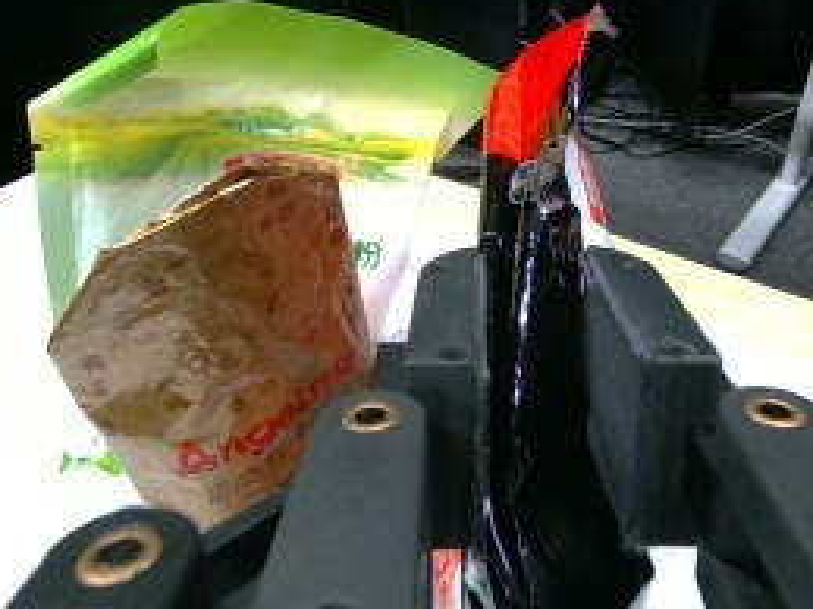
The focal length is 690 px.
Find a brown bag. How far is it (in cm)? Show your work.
Location: (211, 337)
Endpoints: (98, 428), (352, 267)
Size in the image = sqrt((352 - 98)**2 + (428 - 267)**2) = 301 px
Actual size ~ 8.4 cm
Distance from the camera = focal length * actual size / size in the image = 690 * 8.4 / 301 = 19.3 cm
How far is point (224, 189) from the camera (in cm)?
16.9
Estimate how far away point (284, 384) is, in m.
0.205
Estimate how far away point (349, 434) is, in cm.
6.6
